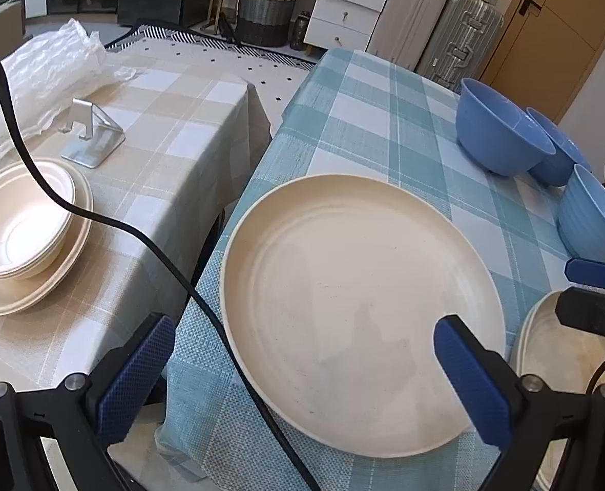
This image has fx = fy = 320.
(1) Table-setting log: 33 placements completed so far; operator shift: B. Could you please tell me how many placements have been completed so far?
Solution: So far, 33 placements have been completed.
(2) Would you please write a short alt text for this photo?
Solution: Robot gripper above tableware on checked tablecloths
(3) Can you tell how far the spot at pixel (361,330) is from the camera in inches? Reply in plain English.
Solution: By my estimate, the spot at pixel (361,330) is 9.0 inches from the camera.
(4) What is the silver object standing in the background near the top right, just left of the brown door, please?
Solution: A suitcase
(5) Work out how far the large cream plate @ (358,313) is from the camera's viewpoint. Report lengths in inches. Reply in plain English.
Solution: By my estimate, the large cream plate @ (358,313) is 9.3 inches from the camera.
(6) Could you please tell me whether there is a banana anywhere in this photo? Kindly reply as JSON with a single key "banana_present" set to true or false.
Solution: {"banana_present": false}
